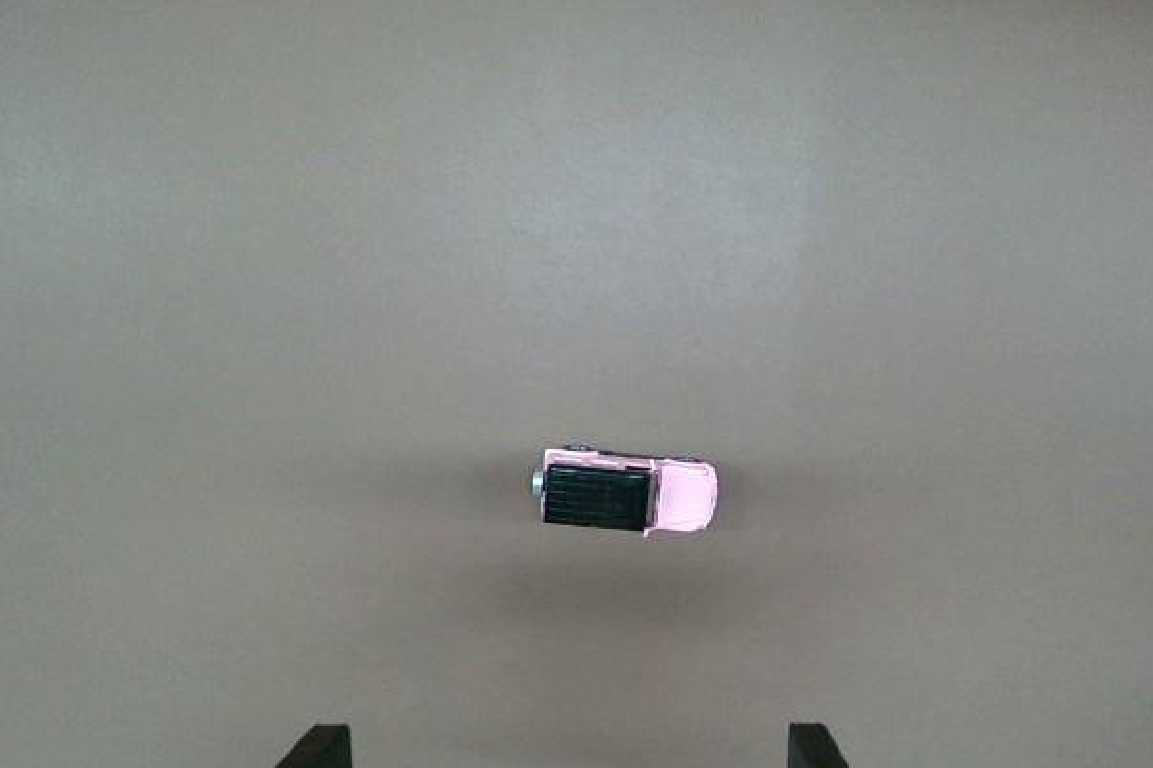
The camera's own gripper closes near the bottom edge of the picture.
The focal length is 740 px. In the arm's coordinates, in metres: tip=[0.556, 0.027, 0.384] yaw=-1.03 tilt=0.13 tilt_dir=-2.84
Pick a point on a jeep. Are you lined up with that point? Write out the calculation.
Jeep: pixel (626, 497)
Where the gripper would land: (619, 430)
Offset right in the image ≈ 0.007 m
Offset up in the image ≈ -0.026 m
Image right, in the arm's axes = (cos(yaw), sin(yaw)) = (cos(-1.03), sin(-1.03)) = (0.515, -0.857)
Image up, in the arm's axes = (-sin(yaw), cos(yaw)) = (0.857, 0.515)
Move = offset right · image right + offset up · image up = 0.007 · (0.515, -0.857) + (-0.026) · (0.857, 0.515) = (-0.019, -0.019) m
Goal = tip + move = (0.556, 0.027) + (-0.019, -0.019) = (0.537, 0.008) m
Length of the move = √((-0.019)² + (-0.019)²) = 0.027 m
Lined up (within 0.02 m)? 0.027 ≥ 0.02, so no
